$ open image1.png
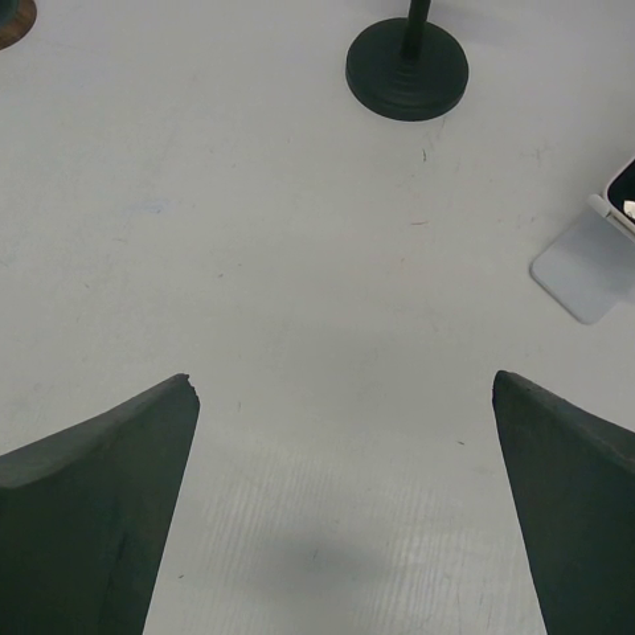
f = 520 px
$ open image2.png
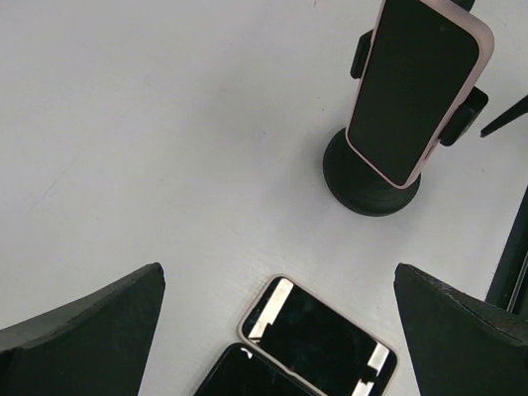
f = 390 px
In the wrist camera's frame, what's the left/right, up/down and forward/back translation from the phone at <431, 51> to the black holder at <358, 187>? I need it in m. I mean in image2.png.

Left by 0.012 meters; down by 0.065 meters; forward by 0.174 meters

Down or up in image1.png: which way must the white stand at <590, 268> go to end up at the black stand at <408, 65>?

Up

